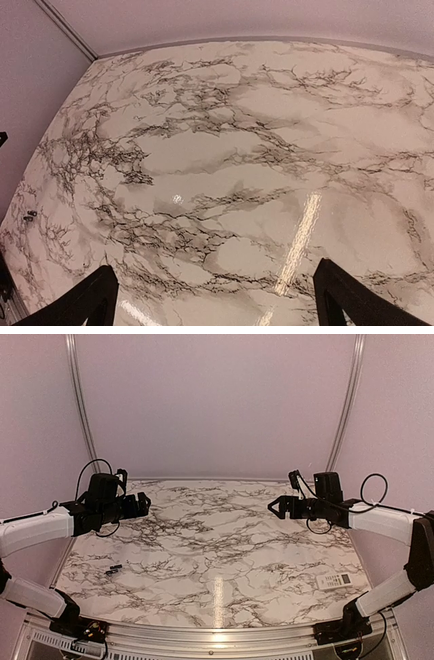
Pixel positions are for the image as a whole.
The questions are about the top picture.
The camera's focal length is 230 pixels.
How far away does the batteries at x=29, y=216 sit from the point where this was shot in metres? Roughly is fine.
0.46 m
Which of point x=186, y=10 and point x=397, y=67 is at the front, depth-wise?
Point x=397, y=67
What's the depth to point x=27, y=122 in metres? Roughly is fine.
0.61 m
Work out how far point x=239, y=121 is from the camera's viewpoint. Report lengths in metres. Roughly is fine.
0.33 m
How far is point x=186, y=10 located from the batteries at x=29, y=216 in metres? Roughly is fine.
0.62 m
